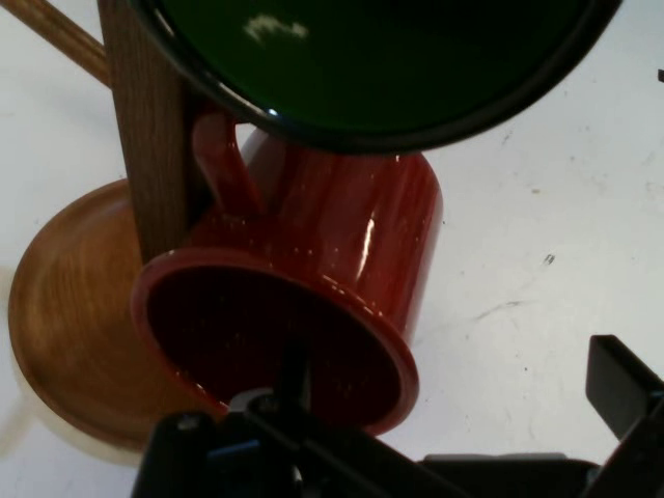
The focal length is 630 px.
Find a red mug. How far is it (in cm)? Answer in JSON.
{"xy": [309, 253], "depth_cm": 18.4}
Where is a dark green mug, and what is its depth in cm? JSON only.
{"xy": [339, 75], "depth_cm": 13.3}
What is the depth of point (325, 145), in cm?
13.3
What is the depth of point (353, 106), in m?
0.132
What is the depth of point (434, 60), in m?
0.130
